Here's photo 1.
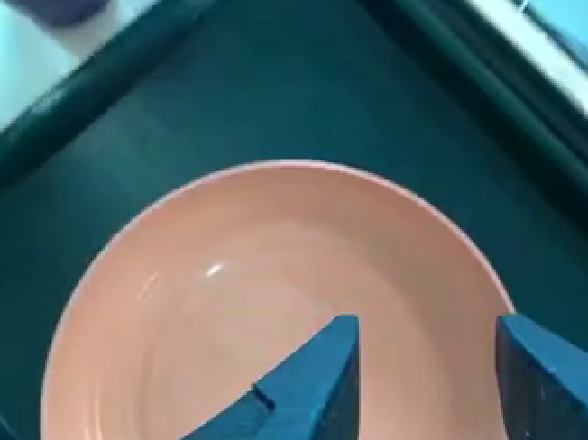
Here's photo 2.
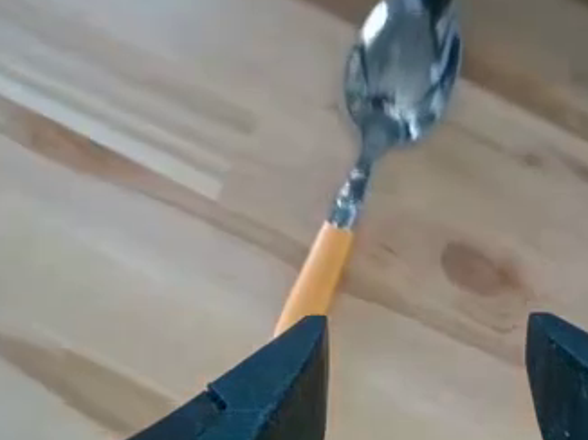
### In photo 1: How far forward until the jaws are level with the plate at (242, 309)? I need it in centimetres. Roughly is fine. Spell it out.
twenty centimetres

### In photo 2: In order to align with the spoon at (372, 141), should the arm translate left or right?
left

